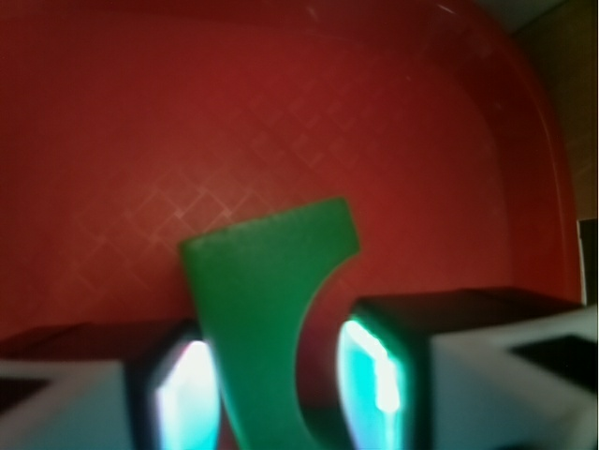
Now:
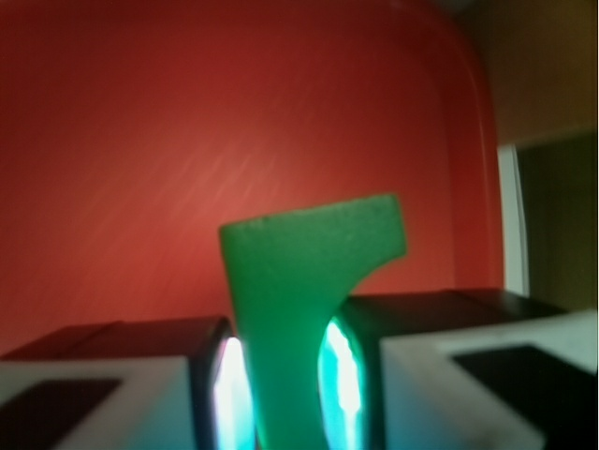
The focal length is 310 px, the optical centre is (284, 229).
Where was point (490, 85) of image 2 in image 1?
[566, 141]
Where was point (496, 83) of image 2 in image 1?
[575, 139]
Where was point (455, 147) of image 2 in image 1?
[516, 226]
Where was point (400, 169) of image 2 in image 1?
[441, 258]
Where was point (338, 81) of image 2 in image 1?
[351, 128]
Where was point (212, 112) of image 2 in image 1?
[148, 171]
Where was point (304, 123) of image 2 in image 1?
[299, 190]
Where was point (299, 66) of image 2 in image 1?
[292, 104]
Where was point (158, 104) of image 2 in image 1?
[58, 157]
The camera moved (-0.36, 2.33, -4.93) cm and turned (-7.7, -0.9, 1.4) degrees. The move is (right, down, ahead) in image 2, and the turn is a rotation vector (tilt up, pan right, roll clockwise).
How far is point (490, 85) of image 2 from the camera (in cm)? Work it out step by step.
Same point in image 1: (566, 141)
Lens distortion: too large to triangulate
Depth by eye ≈ 13.2 cm
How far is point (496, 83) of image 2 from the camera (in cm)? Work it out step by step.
Same point in image 1: (575, 139)
Lens distortion: too large to triangulate
Depth by eye ≈ 13.0 cm
